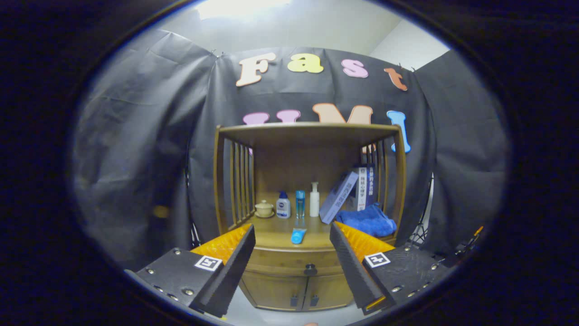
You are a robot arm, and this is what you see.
(1) the light blue tube further than 20 centimeters from cam
Answer 'N/A' if you can't see it.
Solution: yes
(2) Give me the depth of the spot at <258, 192>. Roughly is fine.
Solution: 72 centimeters
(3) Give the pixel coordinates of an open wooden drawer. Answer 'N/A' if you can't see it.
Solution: N/A
(4) Is the spot at <232, 251> more distant from the camera than 7 centimeters?
Solution: yes
